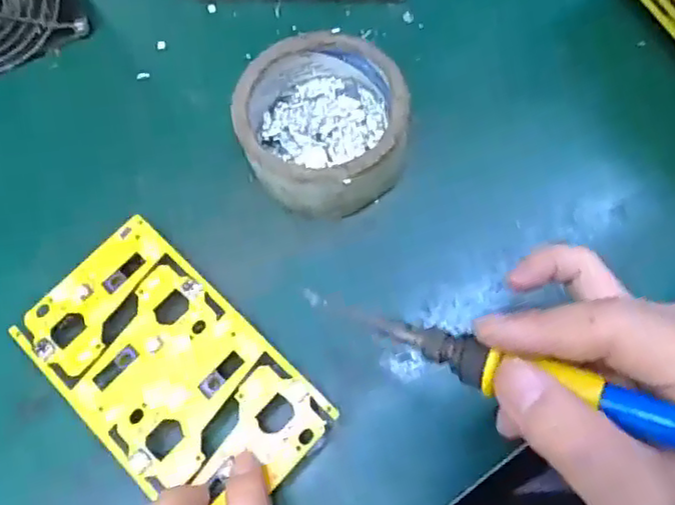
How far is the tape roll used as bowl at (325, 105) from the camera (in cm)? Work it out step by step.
Edges: (319, 31), (319, 218)
Physical size ≈ 9.6 cm
Size in pixels = 218 - 31 = 187 px
Focal length ≈ 650 px
Distance = focal length * physical size / size in pixels = 650 * 9.6 / 187 = 33.4 cm
